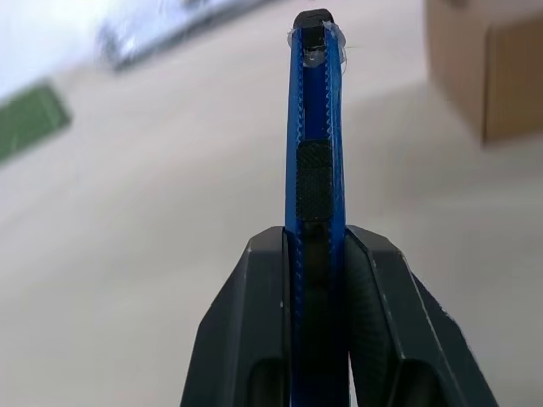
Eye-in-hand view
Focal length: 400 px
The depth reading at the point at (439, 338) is 0.060 m.
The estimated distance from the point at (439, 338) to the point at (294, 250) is 0.035 m.
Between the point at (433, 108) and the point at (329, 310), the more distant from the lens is the point at (433, 108).
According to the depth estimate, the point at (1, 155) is 0.420 m from the camera.
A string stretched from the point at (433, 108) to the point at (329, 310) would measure 0.186 m.
